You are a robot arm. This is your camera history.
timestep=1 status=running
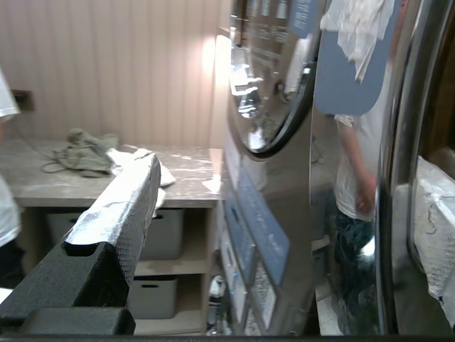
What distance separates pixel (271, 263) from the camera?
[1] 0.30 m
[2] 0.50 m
2
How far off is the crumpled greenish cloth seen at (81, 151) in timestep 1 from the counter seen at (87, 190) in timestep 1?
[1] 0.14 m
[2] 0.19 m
2
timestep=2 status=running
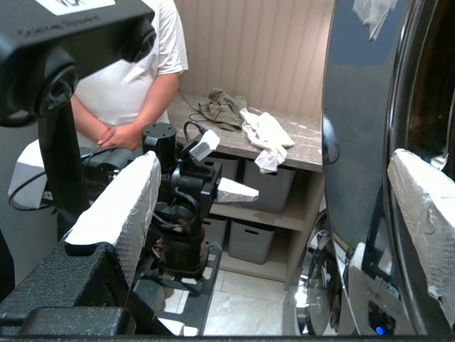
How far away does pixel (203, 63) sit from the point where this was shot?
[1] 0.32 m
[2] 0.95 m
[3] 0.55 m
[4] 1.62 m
4
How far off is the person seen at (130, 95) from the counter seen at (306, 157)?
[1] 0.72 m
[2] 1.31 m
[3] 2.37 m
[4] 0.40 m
1
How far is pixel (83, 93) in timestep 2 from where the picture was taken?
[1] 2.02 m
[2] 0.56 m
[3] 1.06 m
3
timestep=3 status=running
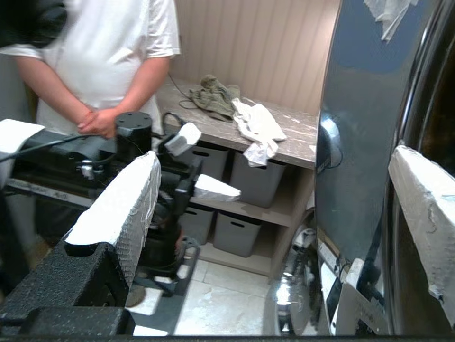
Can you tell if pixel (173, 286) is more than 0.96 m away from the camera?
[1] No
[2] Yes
1
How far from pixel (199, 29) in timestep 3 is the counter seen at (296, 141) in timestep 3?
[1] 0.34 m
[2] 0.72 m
2
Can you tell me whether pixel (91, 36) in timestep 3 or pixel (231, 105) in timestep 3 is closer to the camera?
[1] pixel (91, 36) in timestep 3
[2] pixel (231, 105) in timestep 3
1
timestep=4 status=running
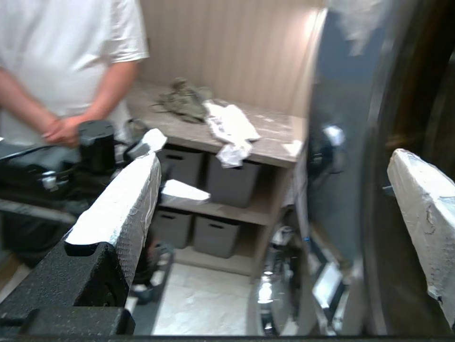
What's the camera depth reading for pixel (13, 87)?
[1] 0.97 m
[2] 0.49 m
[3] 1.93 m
1
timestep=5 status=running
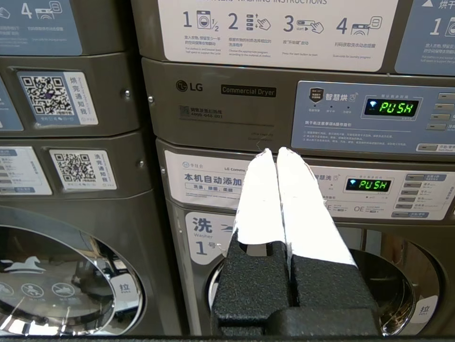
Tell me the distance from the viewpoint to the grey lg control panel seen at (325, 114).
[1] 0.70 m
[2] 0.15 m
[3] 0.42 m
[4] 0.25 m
3
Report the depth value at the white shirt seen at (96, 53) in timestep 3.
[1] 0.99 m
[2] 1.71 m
1
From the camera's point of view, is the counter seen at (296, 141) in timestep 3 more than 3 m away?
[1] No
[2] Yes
1
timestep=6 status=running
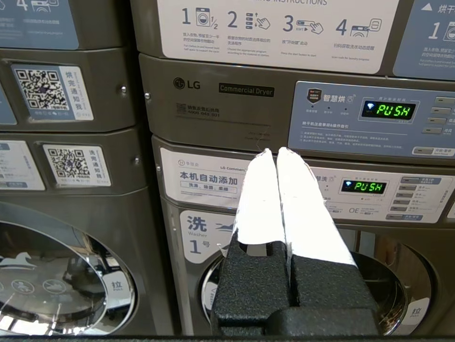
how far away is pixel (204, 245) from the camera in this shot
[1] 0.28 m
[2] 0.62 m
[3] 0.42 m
2
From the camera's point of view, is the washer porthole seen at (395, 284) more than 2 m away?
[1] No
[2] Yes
1
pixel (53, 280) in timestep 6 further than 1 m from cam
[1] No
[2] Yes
1
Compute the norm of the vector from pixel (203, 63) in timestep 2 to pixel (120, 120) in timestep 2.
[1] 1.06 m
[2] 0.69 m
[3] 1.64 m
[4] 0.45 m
2
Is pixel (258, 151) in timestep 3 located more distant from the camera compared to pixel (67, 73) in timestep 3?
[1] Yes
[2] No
1
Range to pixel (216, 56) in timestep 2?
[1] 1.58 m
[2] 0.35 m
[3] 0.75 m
1
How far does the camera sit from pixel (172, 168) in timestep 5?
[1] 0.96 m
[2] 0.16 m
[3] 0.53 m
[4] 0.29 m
3
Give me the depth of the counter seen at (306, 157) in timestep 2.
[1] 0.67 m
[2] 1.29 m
2
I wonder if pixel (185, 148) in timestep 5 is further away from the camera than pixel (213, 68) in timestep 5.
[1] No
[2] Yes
2
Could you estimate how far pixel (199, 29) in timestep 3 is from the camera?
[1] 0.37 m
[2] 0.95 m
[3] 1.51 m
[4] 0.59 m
3
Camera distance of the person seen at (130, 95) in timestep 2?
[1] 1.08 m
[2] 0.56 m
1
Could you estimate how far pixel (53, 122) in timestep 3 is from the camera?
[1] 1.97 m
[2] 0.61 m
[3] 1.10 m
3
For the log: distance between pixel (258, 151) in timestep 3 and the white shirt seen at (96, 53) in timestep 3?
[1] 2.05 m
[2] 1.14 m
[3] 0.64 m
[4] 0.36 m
3
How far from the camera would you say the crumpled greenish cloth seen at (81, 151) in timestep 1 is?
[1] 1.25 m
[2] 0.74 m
1
